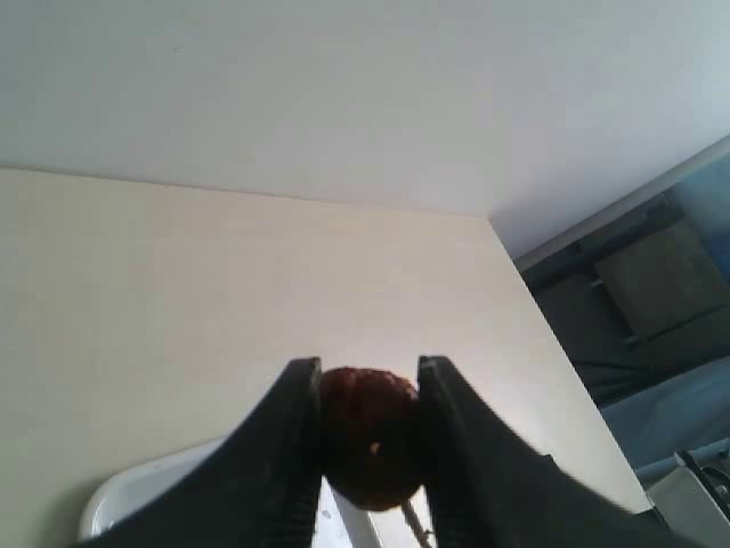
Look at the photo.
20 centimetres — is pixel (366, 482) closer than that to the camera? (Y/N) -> Y
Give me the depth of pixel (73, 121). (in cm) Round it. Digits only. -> 34
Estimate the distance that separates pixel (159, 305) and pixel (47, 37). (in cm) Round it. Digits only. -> 17
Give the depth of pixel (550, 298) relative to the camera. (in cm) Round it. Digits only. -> 327
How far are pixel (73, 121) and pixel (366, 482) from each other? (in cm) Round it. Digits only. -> 32
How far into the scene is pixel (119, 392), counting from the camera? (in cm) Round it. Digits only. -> 32
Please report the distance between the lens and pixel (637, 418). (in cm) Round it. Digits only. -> 213
